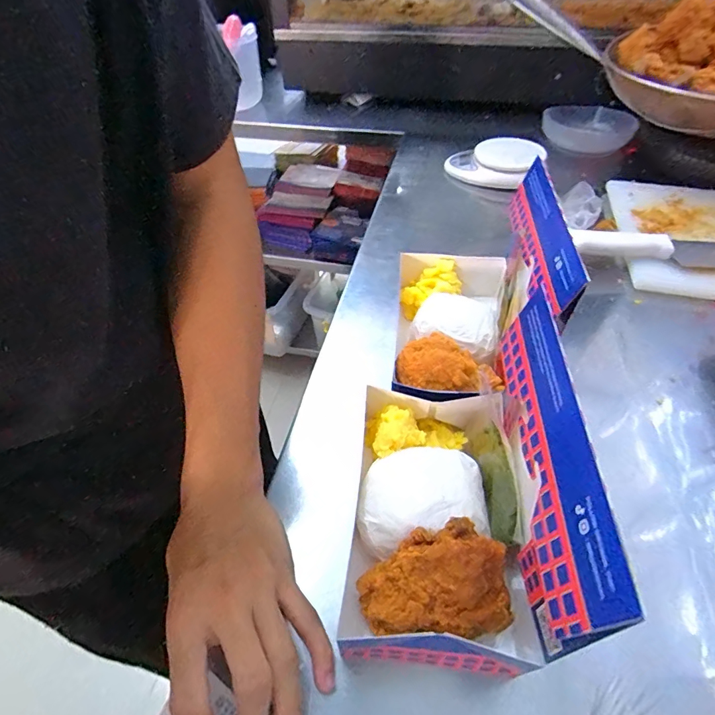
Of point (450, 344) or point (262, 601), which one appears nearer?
point (262, 601)

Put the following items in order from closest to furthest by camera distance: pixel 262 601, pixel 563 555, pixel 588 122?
pixel 563 555
pixel 262 601
pixel 588 122

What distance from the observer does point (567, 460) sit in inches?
7.84

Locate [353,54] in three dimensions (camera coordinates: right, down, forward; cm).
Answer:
(-0.8, -65.5, 92.3)

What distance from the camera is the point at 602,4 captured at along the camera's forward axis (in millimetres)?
850

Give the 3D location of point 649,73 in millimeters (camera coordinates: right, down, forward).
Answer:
(394, -383, 576)

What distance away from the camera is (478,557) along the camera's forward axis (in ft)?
0.821

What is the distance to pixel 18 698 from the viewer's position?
12.85 inches

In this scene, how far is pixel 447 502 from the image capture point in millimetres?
287

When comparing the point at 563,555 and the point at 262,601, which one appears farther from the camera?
the point at 262,601

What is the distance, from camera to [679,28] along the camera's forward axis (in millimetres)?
630

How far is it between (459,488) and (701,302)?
0.393 meters

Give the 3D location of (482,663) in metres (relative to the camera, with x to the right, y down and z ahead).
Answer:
(0.074, 0.181, 0.252)

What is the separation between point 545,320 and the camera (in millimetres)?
246

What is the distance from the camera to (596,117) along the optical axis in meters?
0.772

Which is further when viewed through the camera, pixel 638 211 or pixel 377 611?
pixel 638 211

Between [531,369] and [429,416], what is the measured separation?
12.2cm

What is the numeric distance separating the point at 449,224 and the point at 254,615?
2.858 feet

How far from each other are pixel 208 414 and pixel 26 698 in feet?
0.882

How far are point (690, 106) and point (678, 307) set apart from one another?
292 mm

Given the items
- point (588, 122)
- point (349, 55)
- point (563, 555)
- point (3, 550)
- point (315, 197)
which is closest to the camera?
point (563, 555)

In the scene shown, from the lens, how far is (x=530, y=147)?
667 mm

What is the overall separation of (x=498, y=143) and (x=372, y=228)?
28.1 centimetres
